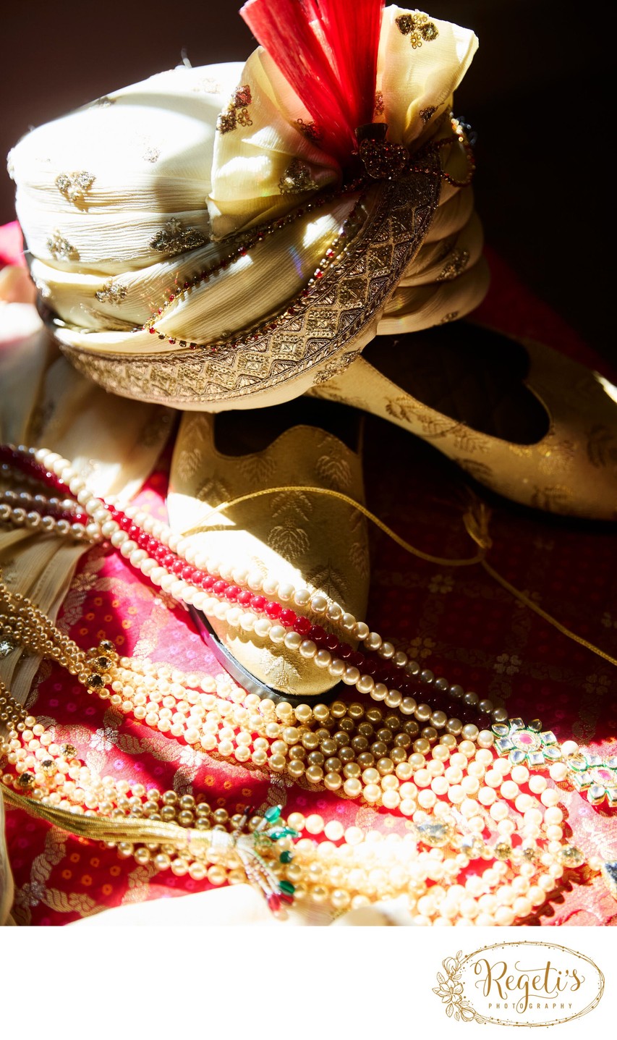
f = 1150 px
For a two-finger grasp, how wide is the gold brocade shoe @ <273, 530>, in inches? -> 3.8 in.
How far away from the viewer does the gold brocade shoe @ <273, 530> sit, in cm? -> 58.5 cm.
